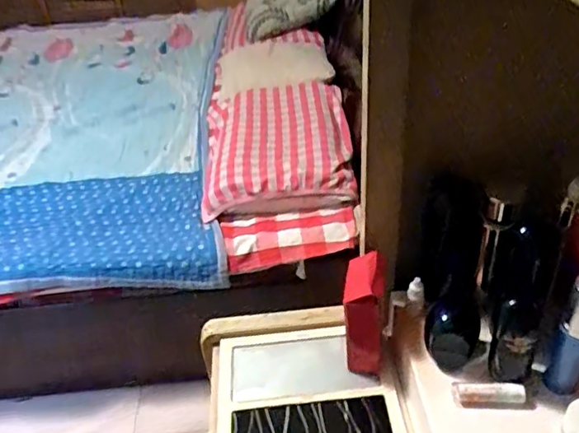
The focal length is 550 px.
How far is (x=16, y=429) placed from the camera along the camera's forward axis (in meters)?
1.611

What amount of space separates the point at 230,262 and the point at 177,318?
262 mm

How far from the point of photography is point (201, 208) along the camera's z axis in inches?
54.61

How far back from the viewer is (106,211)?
1.443m

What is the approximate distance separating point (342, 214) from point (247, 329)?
0.679 meters

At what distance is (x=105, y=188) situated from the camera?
151.4 centimetres

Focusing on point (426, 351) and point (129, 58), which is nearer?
point (426, 351)

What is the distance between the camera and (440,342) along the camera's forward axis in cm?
57.0

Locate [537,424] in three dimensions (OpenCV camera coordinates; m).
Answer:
(0.243, 0.204, 0.539)

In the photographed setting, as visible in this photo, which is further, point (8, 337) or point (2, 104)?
point (2, 104)

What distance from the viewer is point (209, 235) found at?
4.268 feet

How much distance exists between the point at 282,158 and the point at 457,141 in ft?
2.984

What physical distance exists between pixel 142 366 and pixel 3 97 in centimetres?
123.6

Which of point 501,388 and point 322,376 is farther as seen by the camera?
point 322,376

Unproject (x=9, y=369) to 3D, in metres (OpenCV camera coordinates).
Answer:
(-0.791, 0.432, 1.551)

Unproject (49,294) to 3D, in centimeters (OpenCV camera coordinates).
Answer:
(-60.1, 19.5, 137.2)

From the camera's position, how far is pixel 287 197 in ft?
4.448

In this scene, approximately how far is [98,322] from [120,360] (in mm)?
168

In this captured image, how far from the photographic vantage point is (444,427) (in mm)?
550

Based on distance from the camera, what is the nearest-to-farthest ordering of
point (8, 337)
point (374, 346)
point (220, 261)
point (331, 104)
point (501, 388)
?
point (501, 388) → point (374, 346) → point (220, 261) → point (8, 337) → point (331, 104)

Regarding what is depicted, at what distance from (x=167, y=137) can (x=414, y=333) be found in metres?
1.191

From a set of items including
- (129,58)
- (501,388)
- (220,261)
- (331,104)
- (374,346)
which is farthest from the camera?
(129,58)

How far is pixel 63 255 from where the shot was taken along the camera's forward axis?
1.343 metres
